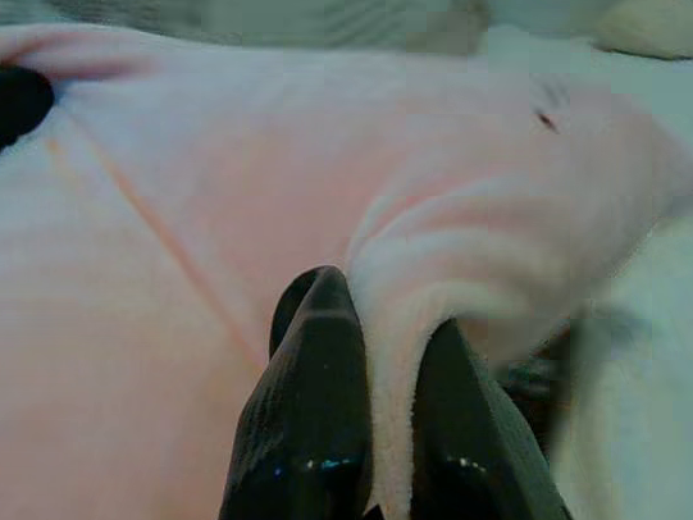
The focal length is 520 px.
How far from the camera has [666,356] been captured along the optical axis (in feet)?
1.20

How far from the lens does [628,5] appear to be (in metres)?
0.98

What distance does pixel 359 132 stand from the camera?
0.448 feet

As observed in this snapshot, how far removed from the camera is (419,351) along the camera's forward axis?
0.07 meters

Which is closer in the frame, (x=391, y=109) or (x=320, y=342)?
(x=320, y=342)

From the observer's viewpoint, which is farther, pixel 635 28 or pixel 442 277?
pixel 635 28

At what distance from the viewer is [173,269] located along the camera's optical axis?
0.405ft

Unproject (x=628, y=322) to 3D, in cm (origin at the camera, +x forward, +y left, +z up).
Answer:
(39.3, -20.6, -4.6)

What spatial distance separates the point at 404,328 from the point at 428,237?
0.03 m

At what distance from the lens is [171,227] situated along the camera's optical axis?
0.13 meters

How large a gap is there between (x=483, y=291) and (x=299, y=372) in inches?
1.64

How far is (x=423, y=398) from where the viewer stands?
0.06 meters

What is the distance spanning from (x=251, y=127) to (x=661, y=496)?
286 millimetres

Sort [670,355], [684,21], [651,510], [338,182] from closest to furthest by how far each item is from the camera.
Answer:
[338,182] → [651,510] → [670,355] → [684,21]

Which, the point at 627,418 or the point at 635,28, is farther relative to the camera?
the point at 635,28

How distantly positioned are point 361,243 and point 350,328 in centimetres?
3.3

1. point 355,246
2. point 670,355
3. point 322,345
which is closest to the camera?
point 322,345

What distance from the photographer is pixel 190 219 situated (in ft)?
0.43

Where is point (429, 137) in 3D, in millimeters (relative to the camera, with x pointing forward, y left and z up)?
(133, -21, 31)

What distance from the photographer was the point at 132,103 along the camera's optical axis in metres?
0.16

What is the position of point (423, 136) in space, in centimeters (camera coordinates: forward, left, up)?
(13.4, -1.9, 3.1)

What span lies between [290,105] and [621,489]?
27.1 centimetres
